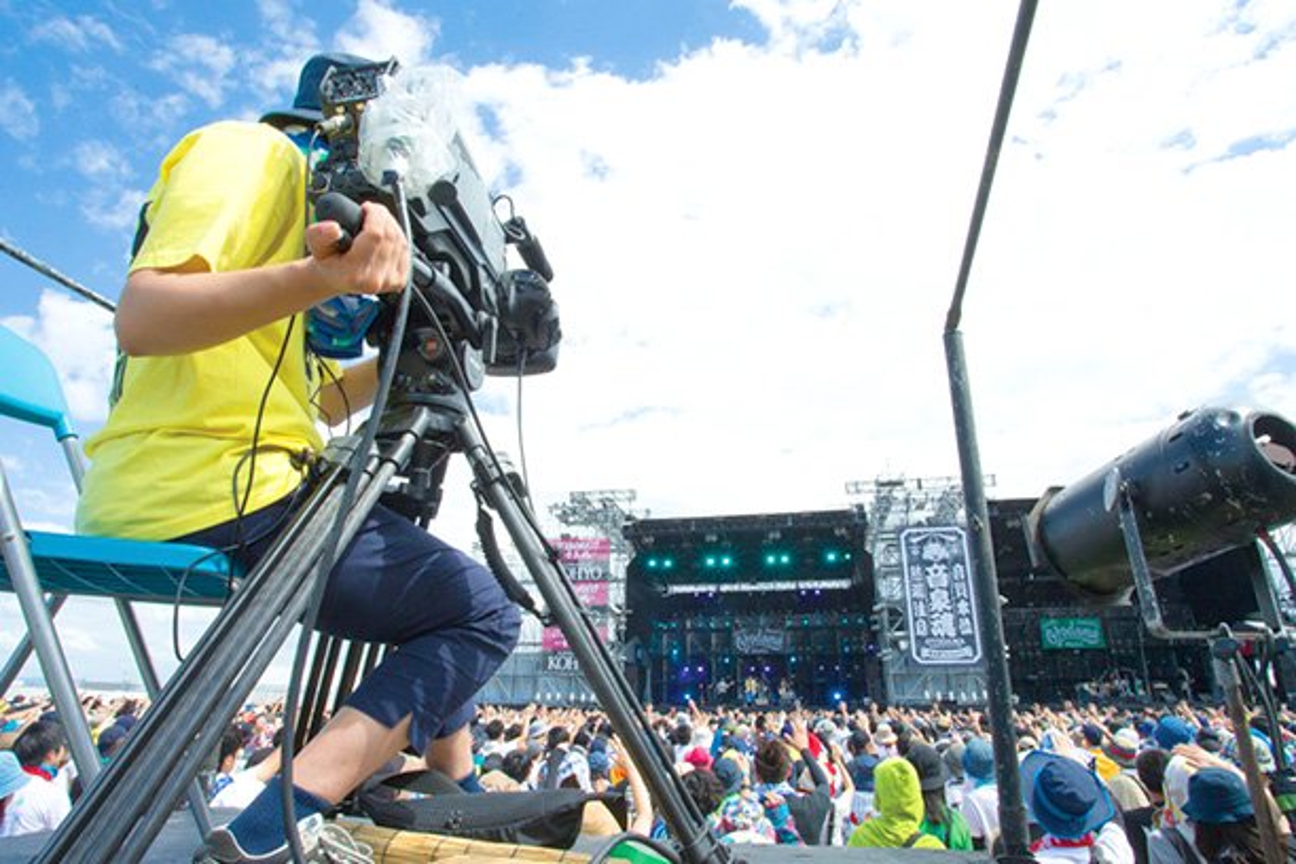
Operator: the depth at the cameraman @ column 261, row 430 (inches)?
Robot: About 54.5 inches.
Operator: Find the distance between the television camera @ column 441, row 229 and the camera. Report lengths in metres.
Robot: About 1.416 metres.
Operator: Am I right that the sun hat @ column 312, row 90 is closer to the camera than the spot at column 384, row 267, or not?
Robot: No.
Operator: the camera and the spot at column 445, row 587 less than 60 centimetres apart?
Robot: No.
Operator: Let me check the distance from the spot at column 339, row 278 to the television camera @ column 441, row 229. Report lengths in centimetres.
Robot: About 28.8 centimetres.
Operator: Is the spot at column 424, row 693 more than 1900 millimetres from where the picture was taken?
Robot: No.
